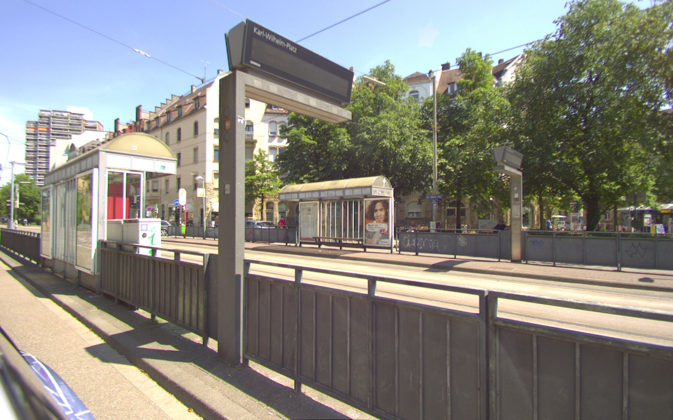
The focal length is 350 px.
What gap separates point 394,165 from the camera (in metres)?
23.2

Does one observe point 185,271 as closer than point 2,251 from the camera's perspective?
Yes

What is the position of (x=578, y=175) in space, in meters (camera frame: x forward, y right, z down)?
(19.38, 13.68, -1.81)

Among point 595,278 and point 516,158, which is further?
point 516,158

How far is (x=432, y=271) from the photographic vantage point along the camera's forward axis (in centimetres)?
989

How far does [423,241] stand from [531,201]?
110 ft

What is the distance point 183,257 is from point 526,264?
1200 centimetres

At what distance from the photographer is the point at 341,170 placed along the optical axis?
26329 mm

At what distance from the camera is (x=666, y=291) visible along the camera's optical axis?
686 cm

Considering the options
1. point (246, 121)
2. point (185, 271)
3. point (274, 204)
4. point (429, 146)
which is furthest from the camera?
point (274, 204)

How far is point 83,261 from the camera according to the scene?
6457 millimetres

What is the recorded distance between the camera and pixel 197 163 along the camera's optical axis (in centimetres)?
4530

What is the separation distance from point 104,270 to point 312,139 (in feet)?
79.9

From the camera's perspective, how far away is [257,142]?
45524 mm

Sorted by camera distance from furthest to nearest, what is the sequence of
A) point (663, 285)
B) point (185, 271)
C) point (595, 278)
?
1. point (185, 271)
2. point (595, 278)
3. point (663, 285)

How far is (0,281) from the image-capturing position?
8511 mm

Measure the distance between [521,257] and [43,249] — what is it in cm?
1343

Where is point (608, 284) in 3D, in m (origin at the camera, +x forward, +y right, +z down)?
(7.49, 5.94, 1.58)

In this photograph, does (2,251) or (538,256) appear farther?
(2,251)

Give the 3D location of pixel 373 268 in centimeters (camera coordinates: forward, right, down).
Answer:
(1056, 127, 177)

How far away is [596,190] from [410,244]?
11109 mm

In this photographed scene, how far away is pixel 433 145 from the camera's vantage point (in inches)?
989

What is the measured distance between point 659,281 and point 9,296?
1285 centimetres
